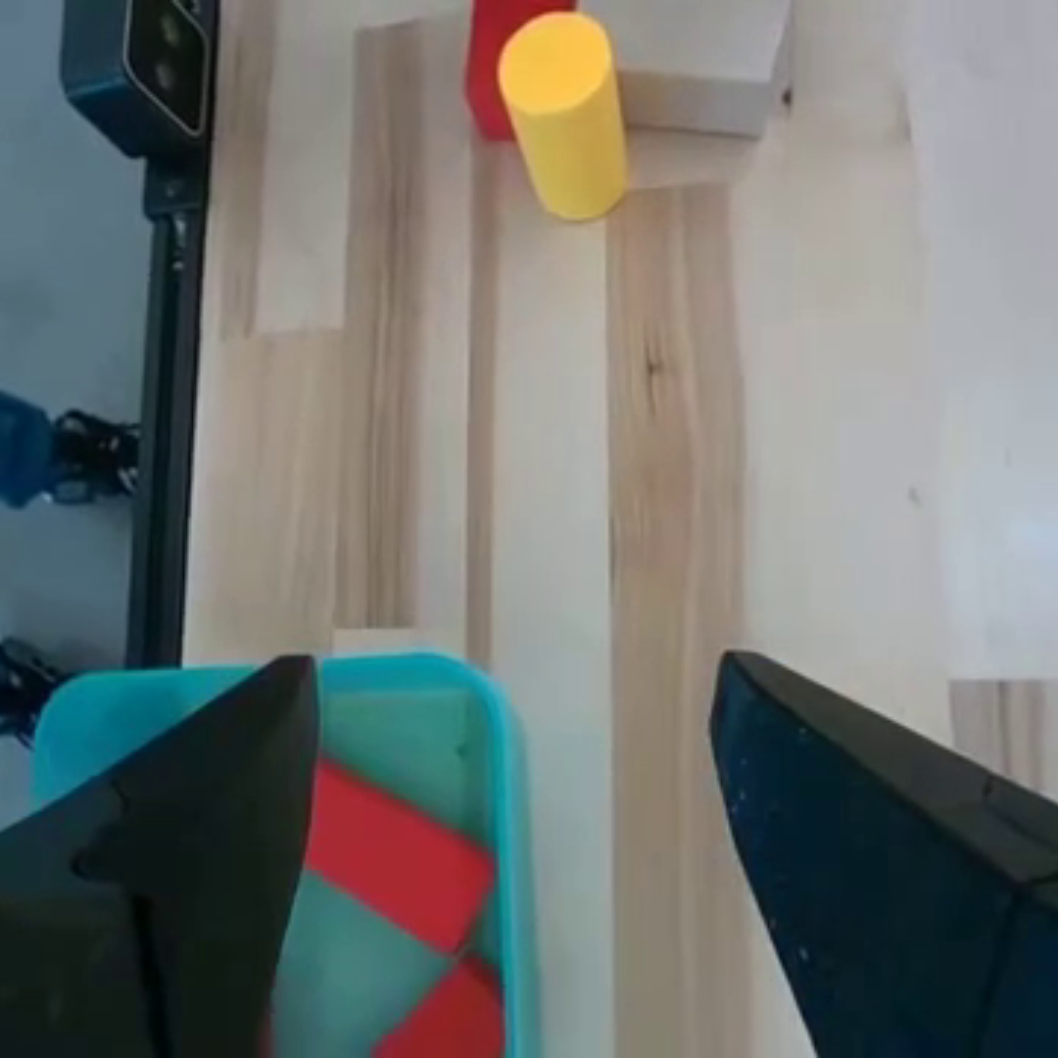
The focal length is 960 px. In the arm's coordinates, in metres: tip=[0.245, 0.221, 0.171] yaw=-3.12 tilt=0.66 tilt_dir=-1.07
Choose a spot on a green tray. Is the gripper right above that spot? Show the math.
Green tray: pixel (110, 721)
Spot straight below the gripper: (667, 729)
Gap right in the image ~ -0.141 m
Gap up in the image ~ 0.002 m
Image right, in the arm's axes = (cos(yaw), sin(yaw)) = (cos(-3.12), sin(-3.12)) = (-1.000, -0.022)
Image up, in the arm's axes = (-sin(yaw), cos(yaw)) = (0.022, -1.000)
Move = gap right * image right + gap up * image up = -0.141 * (-1.000, -0.022) + 0.002 * (0.022, -1.000) = (0.141, 0.001) m
Goal = tip + move = (0.245, 0.221) + (0.141, 0.001) = (0.386, 0.222) m
Length of the move = sqrt(0.141**2 + 0.001**2) = 0.141 m
Lined up (within 0.02 m)? 0.141 >= 0.02, so no
